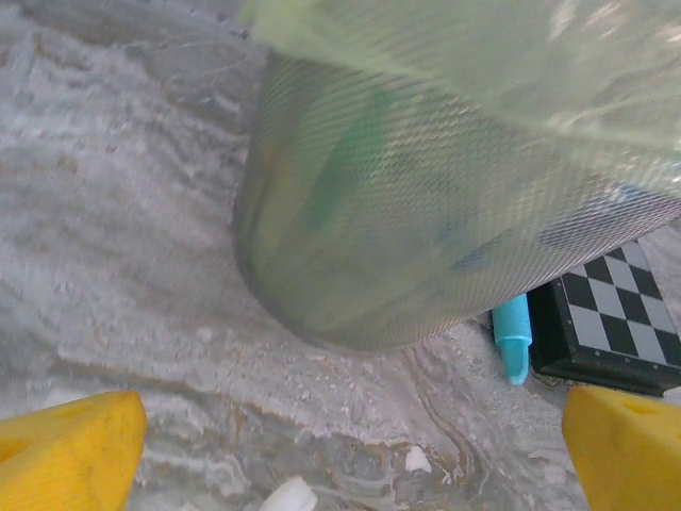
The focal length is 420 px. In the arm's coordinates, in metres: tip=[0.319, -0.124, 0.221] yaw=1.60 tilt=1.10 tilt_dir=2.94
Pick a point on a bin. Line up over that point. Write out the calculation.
Bin: pixel (426, 213)
Spot straight below the gripper: (209, 492)
Offset right in the image ≈ 0.046 m
Offset up in the image ≈ 0.093 m
Image right, in the arm's axes = (cos(yaw), sin(yaw)) = (cos(1.60), sin(1.60)) = (-0.029, 1.000)
Image up, in the arm's axes = (-sin(yaw), cos(yaw)) = (-1.000, -0.029)
Move = offset right × image right + offset up × image up = 0.046 × (-0.029, 1.000) + 0.093 × (-1.000, -0.029) = (-0.094, 0.043) m
New position = tip + move = (0.319, -0.124) + (-0.094, 0.043) = (0.225, -0.081) m
Length of the move = √((-0.094)² + 0.043²) = 0.103 m
Lined up before moving (within 0.02 m)? 0.103 ≥ 0.02, so no
